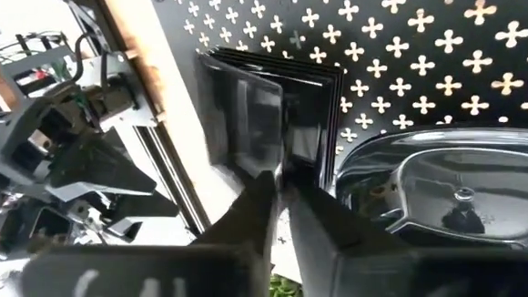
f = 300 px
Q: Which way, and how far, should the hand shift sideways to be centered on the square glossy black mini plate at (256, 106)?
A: Just about 1 cm left.
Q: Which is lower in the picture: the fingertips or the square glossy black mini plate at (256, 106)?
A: The fingertips are lower in the picture.
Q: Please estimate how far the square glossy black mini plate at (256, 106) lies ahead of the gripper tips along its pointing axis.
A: Approx. 3 cm.
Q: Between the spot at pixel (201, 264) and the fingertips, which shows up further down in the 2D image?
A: In the 2D image, the spot at pixel (201, 264) appears further down.
